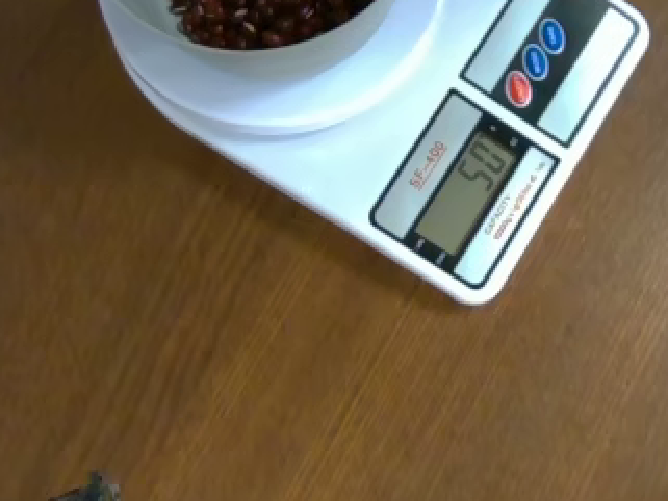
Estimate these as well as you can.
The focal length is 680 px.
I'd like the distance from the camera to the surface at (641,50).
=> 29 centimetres
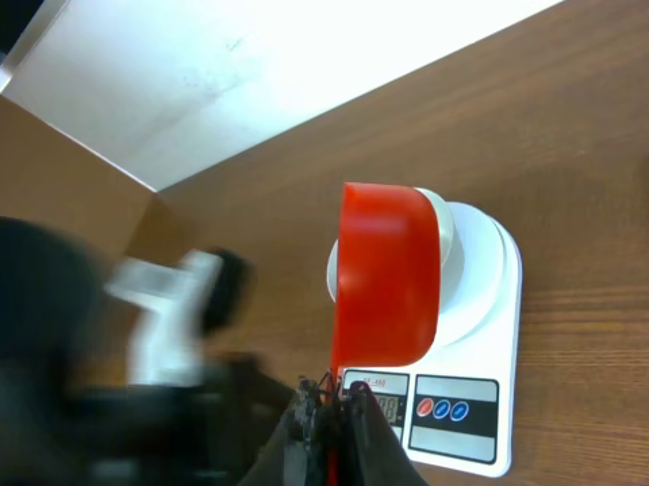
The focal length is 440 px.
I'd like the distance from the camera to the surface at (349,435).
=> 7 centimetres
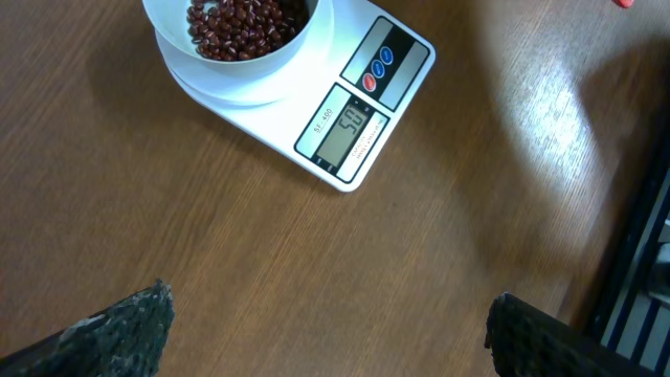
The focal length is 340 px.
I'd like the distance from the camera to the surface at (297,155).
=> 28 centimetres
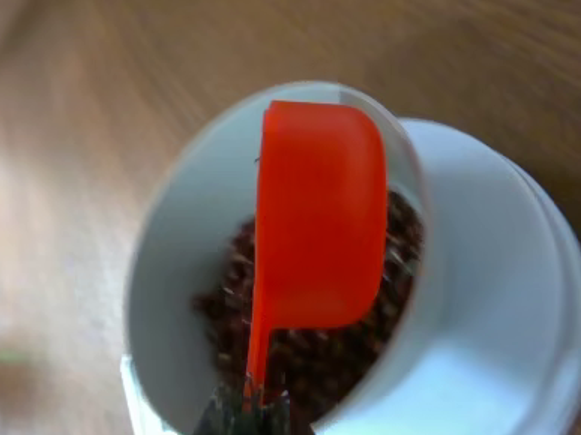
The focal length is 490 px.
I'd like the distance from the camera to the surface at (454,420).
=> 15 centimetres
